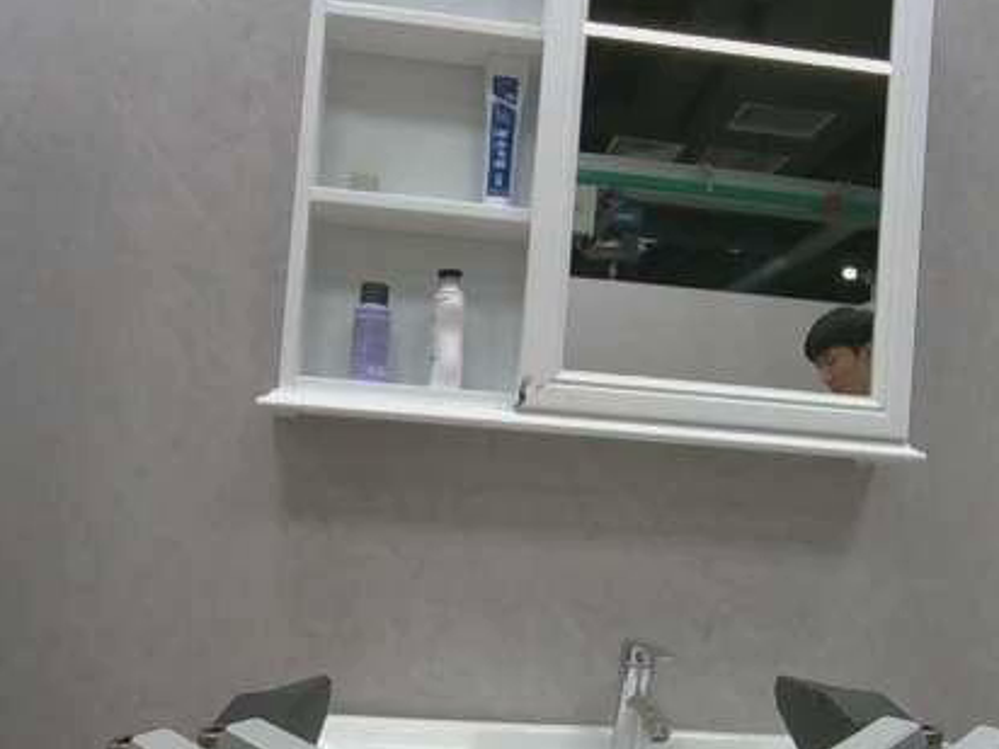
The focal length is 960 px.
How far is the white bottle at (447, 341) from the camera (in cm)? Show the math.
True span ≈ 14.2 cm
Endpoints: (446, 386), (450, 270)
Span in the image = √((450 − 446)² + (386 − 270)²) = 116 px
Distance from the camera = focal length × true span ÷ span in the image = 960 × 14.2 ÷ 116 = 117.5 cm
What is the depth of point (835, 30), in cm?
117.4
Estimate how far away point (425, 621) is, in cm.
120.8
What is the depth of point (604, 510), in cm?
123.3
